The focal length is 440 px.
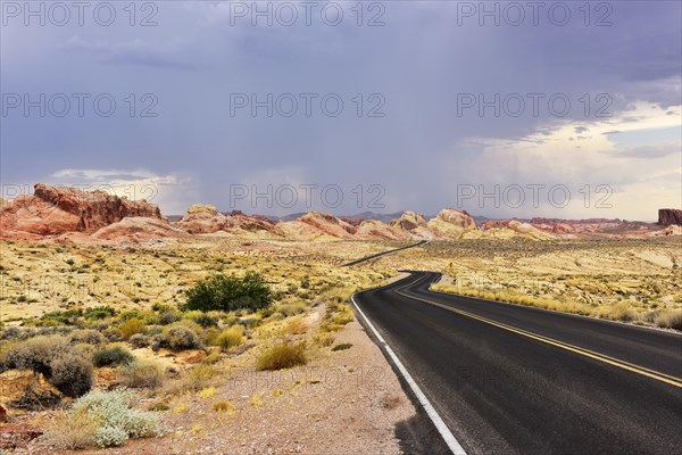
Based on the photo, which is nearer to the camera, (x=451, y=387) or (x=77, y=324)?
(x=451, y=387)

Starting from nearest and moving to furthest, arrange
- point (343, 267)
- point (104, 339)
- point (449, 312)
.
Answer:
point (104, 339)
point (449, 312)
point (343, 267)

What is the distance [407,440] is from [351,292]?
32.0 metres

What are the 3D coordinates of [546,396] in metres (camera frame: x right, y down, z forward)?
(3.43, 2.82, 7.28)

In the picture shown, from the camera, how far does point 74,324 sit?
876 inches

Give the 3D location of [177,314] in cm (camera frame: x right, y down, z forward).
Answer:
(-843, 449, 2250)

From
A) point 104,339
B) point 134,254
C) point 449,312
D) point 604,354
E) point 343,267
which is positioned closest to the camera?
point 604,354

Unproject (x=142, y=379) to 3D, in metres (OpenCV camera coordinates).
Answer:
(-5.22, 4.00, 11.47)

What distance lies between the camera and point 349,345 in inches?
522

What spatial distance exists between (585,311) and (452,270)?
54.4 metres

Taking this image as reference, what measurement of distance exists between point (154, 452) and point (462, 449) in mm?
4520

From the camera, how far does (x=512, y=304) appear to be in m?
26.6

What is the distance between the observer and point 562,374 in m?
8.56

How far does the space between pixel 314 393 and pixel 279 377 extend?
2.09m

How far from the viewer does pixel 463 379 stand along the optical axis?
866 cm

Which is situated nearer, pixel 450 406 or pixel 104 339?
pixel 450 406

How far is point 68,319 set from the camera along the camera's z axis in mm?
24156

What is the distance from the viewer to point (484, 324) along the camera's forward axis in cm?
1611

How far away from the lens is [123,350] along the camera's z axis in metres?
13.8

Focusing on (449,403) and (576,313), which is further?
(576,313)

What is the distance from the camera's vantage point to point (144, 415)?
7.47 metres

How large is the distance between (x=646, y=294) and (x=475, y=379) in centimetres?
4027

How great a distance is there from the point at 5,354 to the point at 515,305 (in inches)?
937
